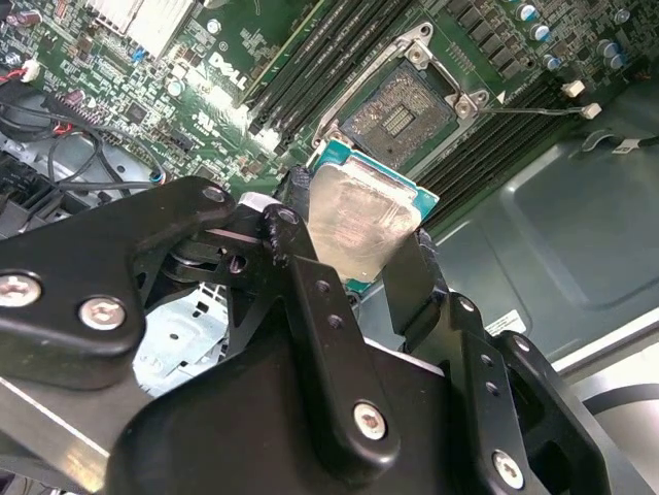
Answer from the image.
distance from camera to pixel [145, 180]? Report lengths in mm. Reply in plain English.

The distance from the camera to pixel [145, 180] is 303 millimeters.

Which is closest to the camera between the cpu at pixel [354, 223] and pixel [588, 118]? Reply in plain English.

Comparing how far the cpu at pixel [354, 223] and pixel [588, 118] are from the camera, the nearer is the cpu at pixel [354, 223].

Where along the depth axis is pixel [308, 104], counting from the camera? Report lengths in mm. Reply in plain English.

The range from the camera to pixel [308, 104] is 262 millimeters.

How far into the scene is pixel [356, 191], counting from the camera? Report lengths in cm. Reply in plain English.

Looking through the camera, pixel [356, 191] is about 13.9 centimeters away.

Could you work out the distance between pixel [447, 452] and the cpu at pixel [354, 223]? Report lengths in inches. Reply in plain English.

The Euclidean distance from pixel [447, 452] to the cpu at pixel [354, 223] measures 3.4 inches.

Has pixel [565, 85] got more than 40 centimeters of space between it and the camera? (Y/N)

N

